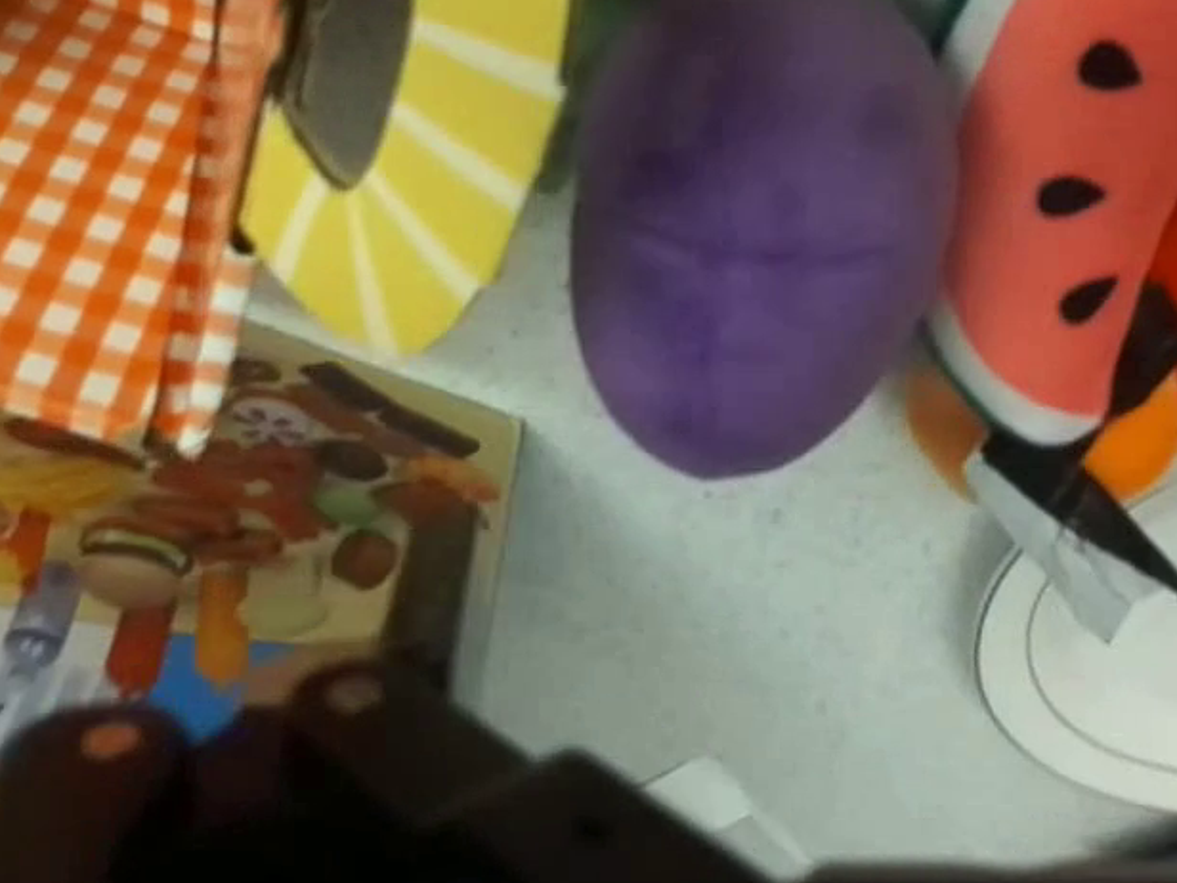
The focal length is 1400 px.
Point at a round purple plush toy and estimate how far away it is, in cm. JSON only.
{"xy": [769, 163], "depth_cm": 20.2}
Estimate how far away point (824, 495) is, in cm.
36.3
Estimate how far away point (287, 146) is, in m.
0.191
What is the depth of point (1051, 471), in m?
0.277
